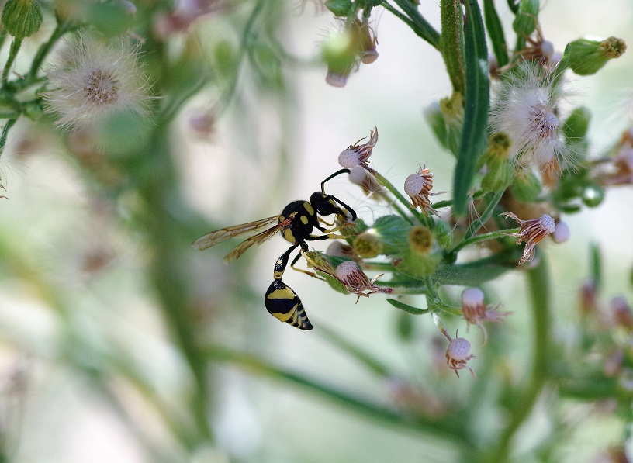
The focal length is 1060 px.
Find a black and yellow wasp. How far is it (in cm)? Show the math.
Position in the image: (292, 233)
Edges: (264, 299), (341, 169)
Span in pixels = √((341 − 264)² + (299 − 169)²) = 151 px
Physical span ≈ 2.0 cm
Depth = focal length × physical span / span in pixels = 1060 × 2.0 / 151 = 14.0 cm
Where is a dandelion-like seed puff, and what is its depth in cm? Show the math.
Position in the image: (95, 84)
Edges: (43, 94), (146, 76)
Span in pixels = √((146 − 43)² + (94 − 76)²) = 105 px
Physical span ≈ 1.2 cm
Depth = focal length × physical span / span in pixels = 1060 × 1.2 / 105 = 12.1 cm
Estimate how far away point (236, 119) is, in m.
0.192
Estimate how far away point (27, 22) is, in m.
0.118
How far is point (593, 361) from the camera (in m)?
0.150
